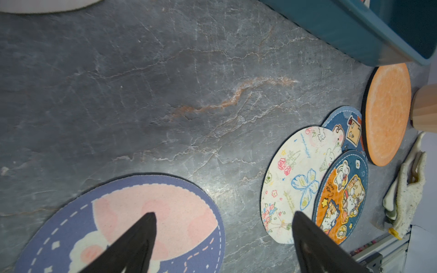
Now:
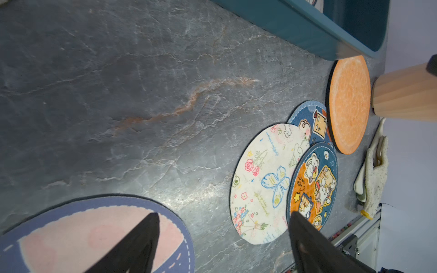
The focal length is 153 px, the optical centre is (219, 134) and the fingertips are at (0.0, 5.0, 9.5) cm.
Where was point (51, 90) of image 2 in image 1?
[127, 76]
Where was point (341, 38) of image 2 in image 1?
[388, 39]
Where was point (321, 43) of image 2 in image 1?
[364, 46]
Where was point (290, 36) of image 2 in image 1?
[333, 38]
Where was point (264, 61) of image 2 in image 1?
[305, 62]
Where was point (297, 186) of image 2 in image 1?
[326, 191]
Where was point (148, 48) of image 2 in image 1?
[204, 44]
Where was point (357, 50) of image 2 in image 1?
[405, 55]
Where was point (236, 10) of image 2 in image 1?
[286, 11]
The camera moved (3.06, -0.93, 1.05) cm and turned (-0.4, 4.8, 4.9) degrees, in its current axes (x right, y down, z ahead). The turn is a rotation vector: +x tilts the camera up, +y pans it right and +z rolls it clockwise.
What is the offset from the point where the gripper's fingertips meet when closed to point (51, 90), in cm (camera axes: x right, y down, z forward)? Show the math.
In image 1: (127, 76)
Lens distortion: small
Corrected for the turn = (127, 76) rotated by (0.4, -4.8, -4.9) degrees = (103, 80)
Disparity in x = 103 - 51 = 52 px
Pixels from centre = 103 - 219 = -116 px
Depth = (focal length × move right - pixels from centre × move ahead) / disparity = (153 × 3.06 - (-116) × 1.05) / 52 = (468.18 - (-121.8)) / 52 = 589.98 / 52 = 11.3 cm
Right of the camera ≈ -12.5 cm
Down from the camera ≈ -3.1 cm
Offset = (right, down, depth) - fingertips = (-12.5, -3.1, 11.3) - (0.0, 5.0, 9.5) = (-12.5, -8.1, 1.8) cm
Would closing now pinch that exact spot? no
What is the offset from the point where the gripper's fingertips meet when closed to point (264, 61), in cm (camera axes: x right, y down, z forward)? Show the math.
In image 1: (305, 62)
Lens distortion: small
Corrected for the turn = (305, 62) rotated by (0.4, -4.8, -4.9) degrees = (283, 57)
Disparity in x = 283 - 264 = 19 px
Pixels from centre = 283 - 219 = 64 px
Depth = (focal length × move right - pixels from centre × move ahead) / disparity = (153 × 3.06 - 64 × 1.05) / 19 = (468.18 - 67.2) / 19 = 400.98 / 19 = 21.1 cm
Right of the camera ≈ 6.2 cm
Down from the camera ≈ -9.5 cm
Offset = (right, down, depth) - fingertips = (6.2, -9.5, 21.1) - (0.0, 5.0, 9.5) = (6.2, -14.5, 11.6) cm
Would closing now pinch that exact spot? no
